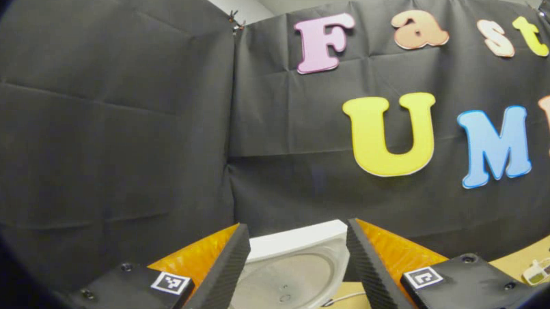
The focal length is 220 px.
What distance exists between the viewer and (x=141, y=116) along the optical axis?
2.079ft

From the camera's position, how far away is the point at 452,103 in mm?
577

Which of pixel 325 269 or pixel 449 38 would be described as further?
pixel 449 38

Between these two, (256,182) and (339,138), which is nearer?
(339,138)

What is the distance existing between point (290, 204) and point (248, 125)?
43.4 centimetres

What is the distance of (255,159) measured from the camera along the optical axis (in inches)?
36.71

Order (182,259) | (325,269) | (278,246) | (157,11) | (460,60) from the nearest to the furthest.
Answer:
(182,259)
(278,246)
(325,269)
(460,60)
(157,11)

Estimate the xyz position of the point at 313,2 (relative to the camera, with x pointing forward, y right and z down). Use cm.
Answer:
(206.3, 44.7, -214.0)

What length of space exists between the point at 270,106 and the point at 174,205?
2.013 feet

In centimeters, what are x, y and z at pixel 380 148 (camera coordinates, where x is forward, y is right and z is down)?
(70.0, 36.9, -1.7)

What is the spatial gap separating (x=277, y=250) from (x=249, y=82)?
0.936 m

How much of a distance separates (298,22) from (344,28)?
0.892ft

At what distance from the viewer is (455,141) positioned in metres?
0.573

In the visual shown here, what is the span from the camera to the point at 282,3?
2169 millimetres

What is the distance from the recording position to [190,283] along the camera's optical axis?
0.076 metres

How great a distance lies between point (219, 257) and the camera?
0.108 metres

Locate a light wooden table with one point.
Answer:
(526, 262)

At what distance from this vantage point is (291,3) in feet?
7.076
